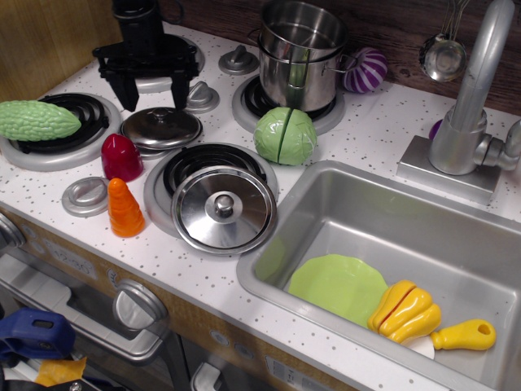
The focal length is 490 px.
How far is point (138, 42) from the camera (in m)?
0.466
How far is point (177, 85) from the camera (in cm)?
49.6
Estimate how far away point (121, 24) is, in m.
0.454
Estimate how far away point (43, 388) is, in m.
0.257
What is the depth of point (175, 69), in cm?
48.7
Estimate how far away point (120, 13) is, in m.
0.444
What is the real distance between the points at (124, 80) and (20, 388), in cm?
32.8
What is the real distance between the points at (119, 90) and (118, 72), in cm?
2.0
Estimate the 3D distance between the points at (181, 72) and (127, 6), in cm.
7.8
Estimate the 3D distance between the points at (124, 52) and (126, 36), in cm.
2.5
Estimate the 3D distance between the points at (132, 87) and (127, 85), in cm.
1.3
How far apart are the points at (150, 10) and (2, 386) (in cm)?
32.7
